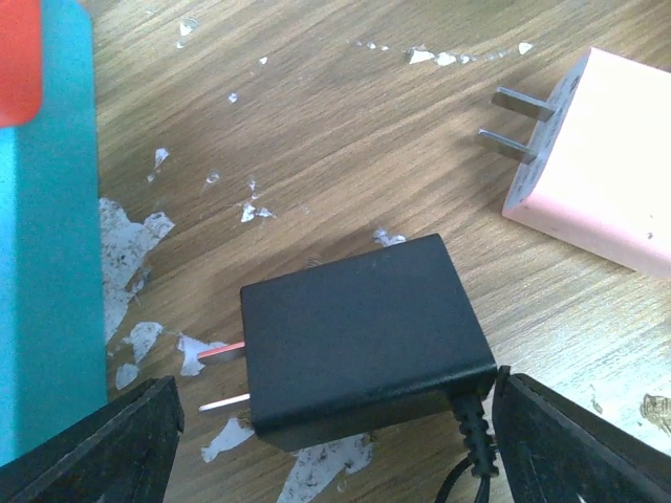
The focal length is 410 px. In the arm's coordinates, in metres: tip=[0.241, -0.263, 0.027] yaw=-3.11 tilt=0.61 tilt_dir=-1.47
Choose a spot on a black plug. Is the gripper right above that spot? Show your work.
Black plug: pixel (362, 336)
Going straight down, the gripper lands at: (337, 403)
Offset right in the picture ≈ 0.006 m
Offset up in the picture ≈ 0.016 m
Picture right, in the arm's axes = (cos(yaw), sin(yaw)) = (cos(-3.11), sin(-3.11)) = (-1.000, -0.032)
Picture up, in the arm's axes = (-sin(yaw), cos(yaw)) = (0.032, -1.000)
Move = offset right · picture right + offset up · picture up = 0.006 · (-1.000, -0.032) + 0.016 · (0.032, -1.000) = (-0.005, -0.016) m
Goal = tip + move = (0.241, -0.263) + (-0.005, -0.016) = (0.236, -0.279) m
Length of the move = √((-0.005)² + (-0.016)²) = 0.017 m
Lined up (within 0.02 m)? 0.017 < 0.02, so yes
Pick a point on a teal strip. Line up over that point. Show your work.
Teal strip: pixel (52, 232)
Going straight down, the gripper lands at: (337, 403)
Offset right in the picture ≈ -0.072 m
Offset up in the picture ≈ 0.042 m
Picture right, in the arm's axes = (cos(yaw), sin(yaw)) = (cos(-3.11), sin(-3.11)) = (-1.000, -0.032)
Picture up, in the arm's axes = (-sin(yaw), cos(yaw)) = (0.032, -1.000)
Move = offset right · picture right + offset up · picture up = -0.072 · (-1.000, -0.032) + 0.042 · (0.032, -1.000) = (0.073, -0.040) m
Goal = tip + move = (0.241, -0.263) + (0.073, -0.040) = (0.314, -0.303) m
Length of the move = √(0.073² + (-0.040)²) = 0.083 m
Lined up already (within 0.02 m)? 0.083 ≥ 0.02, so no
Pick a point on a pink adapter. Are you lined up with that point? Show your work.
Pink adapter: pixel (593, 157)
Going straight down, the gripper lands at: (337, 403)
Offset right in the picture ≈ 0.058 m
Offset up in the picture ≈ 0.053 m
Picture right, in the arm's axes = (cos(yaw), sin(yaw)) = (cos(-3.11), sin(-3.11)) = (-1.000, -0.032)
Picture up, in the arm's axes = (-sin(yaw), cos(yaw)) = (0.032, -1.000)
Move = offset right · picture right + offset up · picture up = 0.058 · (-1.000, -0.032) + 0.053 · (0.032, -1.000) = (-0.056, -0.055) m
Goal = tip + move = (0.241, -0.263) + (-0.056, -0.055) = (0.185, -0.318) m
Length of the move = √((-0.056)² + (-0.055)²) = 0.078 m
Lined up (within 0.02 m)? 0.078 ≥ 0.02, so no
